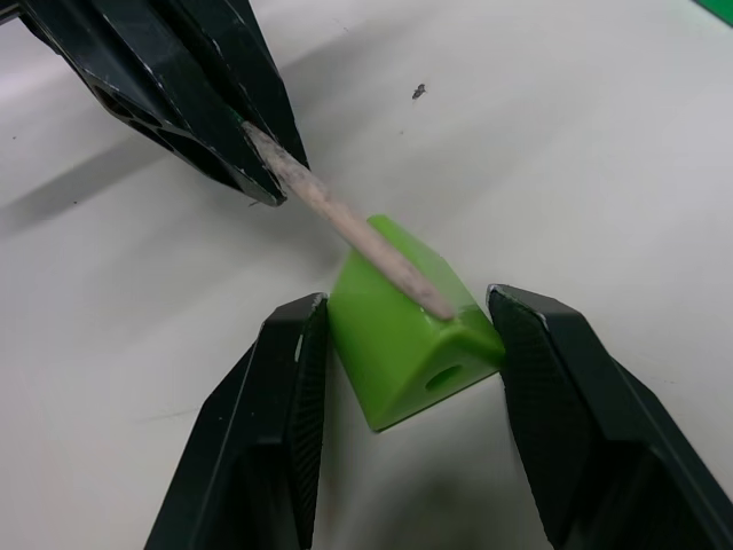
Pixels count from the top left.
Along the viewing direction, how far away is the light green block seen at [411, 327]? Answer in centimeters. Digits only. 7.7
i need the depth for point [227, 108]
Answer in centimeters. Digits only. 8.3
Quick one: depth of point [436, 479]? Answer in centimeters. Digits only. 8.6
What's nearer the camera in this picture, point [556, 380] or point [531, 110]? point [556, 380]
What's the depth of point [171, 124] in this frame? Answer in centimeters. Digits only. 7.8
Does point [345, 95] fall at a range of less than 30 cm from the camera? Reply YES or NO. YES
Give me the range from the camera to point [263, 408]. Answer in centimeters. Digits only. 6.2
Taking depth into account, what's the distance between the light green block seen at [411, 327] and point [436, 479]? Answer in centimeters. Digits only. 3.2
